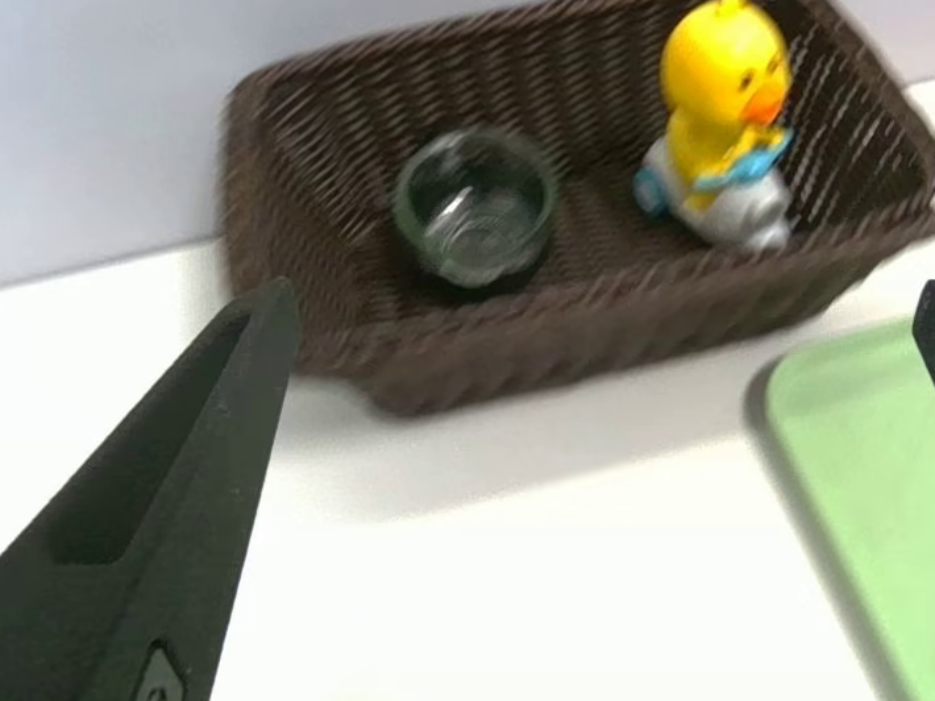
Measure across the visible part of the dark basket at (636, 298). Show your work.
Actual size ~ 29.7 cm
Opposite edges: (230, 260), (916, 115)
Apparent size = sqrt((916 - 230)**2 + (260 - 115)**2) = 701 px
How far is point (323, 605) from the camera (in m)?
0.359
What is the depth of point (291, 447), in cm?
41.1
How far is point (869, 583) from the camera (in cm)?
33.1
